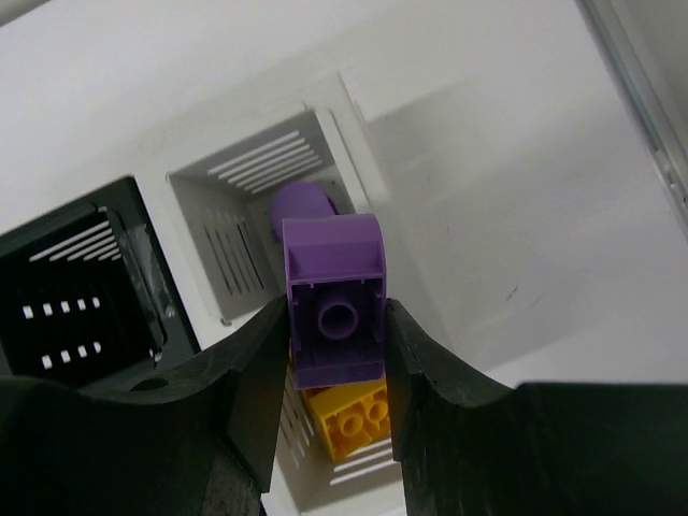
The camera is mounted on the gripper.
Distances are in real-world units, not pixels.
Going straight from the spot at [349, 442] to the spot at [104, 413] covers 20 centimeters.
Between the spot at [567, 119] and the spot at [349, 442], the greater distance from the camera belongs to the spot at [567, 119].
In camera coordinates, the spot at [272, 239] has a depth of 30 centimeters.
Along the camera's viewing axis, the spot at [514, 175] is 30 centimeters out.
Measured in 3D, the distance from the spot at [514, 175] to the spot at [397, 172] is 8 centimeters.
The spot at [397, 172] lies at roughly 31 centimeters from the camera.
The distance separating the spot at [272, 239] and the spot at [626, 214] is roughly 25 centimeters.
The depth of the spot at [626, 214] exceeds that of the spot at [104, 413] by 25 centimeters.
